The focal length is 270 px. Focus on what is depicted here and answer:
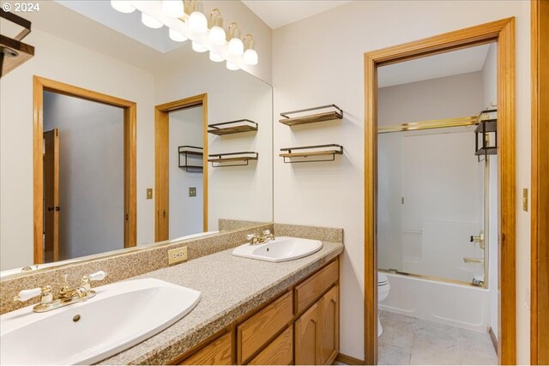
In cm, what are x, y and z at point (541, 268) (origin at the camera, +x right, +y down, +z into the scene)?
(97, 31, 98)

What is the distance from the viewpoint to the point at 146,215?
1.36 metres

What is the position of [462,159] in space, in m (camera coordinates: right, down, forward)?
(2.15, -0.26, 3.07)

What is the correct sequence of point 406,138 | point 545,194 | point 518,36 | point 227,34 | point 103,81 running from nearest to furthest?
point 545,194
point 103,81
point 518,36
point 227,34
point 406,138

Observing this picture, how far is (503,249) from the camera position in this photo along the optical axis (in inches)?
57.0

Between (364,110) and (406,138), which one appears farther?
(406,138)

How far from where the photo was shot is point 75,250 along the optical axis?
1.08 metres

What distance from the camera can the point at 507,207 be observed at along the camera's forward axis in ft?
4.65

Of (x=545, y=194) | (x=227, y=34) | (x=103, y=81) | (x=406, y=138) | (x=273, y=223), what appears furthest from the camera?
(x=406, y=138)

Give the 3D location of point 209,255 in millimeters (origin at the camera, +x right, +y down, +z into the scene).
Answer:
(-379, 427, 1577)

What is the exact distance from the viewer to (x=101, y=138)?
1195mm

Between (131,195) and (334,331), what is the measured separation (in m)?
1.53

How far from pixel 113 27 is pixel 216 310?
1.26 m

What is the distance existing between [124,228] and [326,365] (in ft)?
4.76

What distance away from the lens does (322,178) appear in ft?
6.53

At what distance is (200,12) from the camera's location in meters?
1.52

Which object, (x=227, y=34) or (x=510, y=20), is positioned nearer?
(x=510, y=20)

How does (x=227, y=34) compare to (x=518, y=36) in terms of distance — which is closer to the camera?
(x=518, y=36)

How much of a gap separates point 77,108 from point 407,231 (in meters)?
3.45

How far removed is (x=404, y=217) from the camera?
3.38 metres

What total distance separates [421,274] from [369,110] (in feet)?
7.50

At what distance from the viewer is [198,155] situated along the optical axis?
1.70m

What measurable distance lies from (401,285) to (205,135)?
93.7 inches
